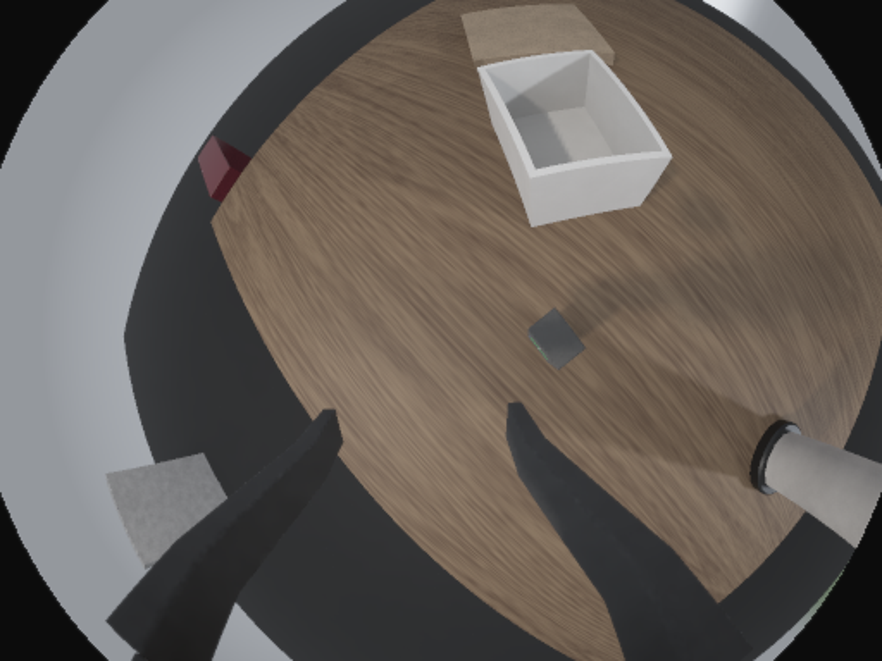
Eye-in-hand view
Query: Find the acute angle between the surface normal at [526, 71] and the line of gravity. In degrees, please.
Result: 90 degrees
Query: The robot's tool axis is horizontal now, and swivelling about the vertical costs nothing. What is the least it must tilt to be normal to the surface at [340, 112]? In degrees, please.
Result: 90 degrees
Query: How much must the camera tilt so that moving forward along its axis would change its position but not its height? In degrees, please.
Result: 73 degrees
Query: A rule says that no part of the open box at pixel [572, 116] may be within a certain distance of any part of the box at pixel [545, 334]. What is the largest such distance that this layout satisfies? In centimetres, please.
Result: 9.5cm
